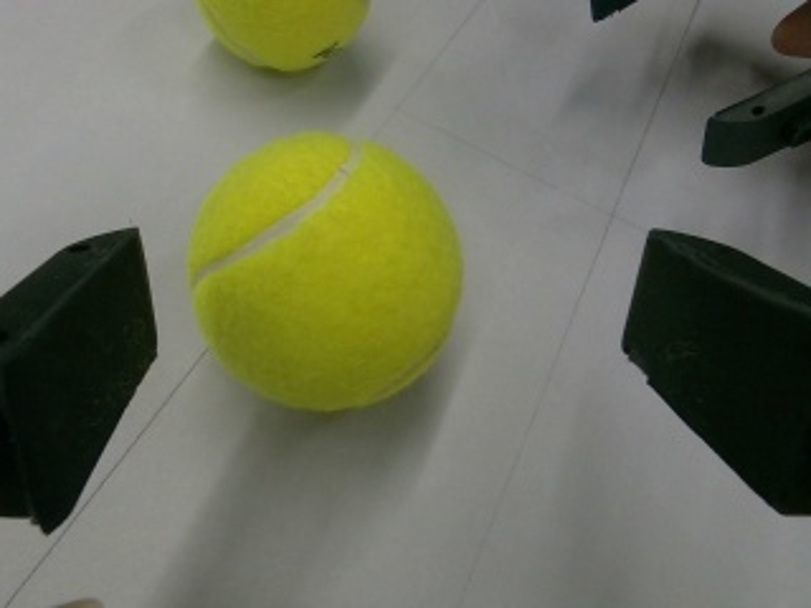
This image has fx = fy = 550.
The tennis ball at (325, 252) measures 2.4 inches across.
